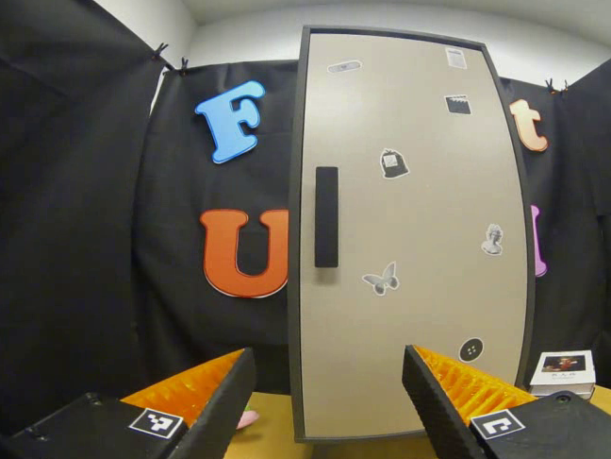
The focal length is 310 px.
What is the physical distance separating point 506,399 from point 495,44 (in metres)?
2.151

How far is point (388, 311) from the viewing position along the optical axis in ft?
1.378

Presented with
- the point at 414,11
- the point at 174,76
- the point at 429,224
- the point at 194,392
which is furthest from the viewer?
the point at 414,11

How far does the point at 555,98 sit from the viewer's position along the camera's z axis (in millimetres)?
907

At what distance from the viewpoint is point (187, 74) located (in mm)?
1052

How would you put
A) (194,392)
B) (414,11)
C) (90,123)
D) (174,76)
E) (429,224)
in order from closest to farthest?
(194,392), (429,224), (90,123), (174,76), (414,11)

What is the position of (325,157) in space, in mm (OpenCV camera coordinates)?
(30, -126, 451)

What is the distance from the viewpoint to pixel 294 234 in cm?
44.0

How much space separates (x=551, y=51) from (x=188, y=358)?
9.437 feet

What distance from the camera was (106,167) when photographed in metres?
0.826

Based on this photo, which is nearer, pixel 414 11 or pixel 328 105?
pixel 328 105

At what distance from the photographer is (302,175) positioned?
17.82 inches

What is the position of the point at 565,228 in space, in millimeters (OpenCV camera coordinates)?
(985, 7, 839)

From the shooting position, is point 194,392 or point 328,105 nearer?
point 194,392

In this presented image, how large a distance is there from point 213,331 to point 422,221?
75.8 centimetres

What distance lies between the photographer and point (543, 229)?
87.8cm

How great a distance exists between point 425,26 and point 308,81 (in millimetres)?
1676

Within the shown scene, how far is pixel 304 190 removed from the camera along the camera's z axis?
1.471 ft

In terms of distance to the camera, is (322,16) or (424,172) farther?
(322,16)

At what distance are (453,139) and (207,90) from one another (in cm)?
98.0

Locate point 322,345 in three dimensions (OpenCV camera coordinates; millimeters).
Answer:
(23, 196, 421)

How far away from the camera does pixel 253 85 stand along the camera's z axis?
39.47 inches

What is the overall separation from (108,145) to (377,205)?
35.91 inches
